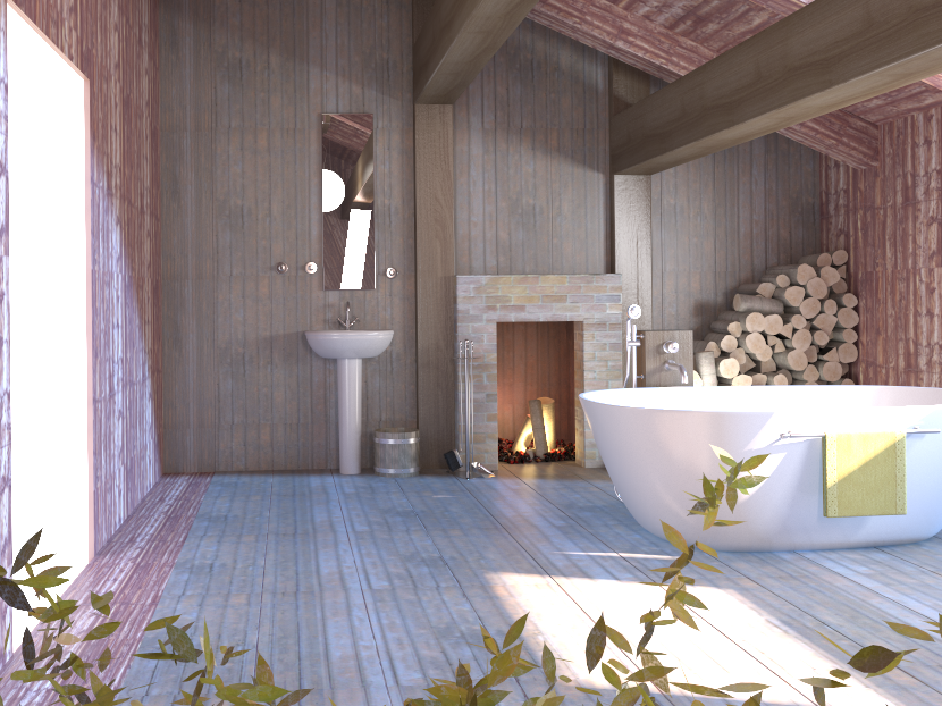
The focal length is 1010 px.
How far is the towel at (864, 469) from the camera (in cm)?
425.6
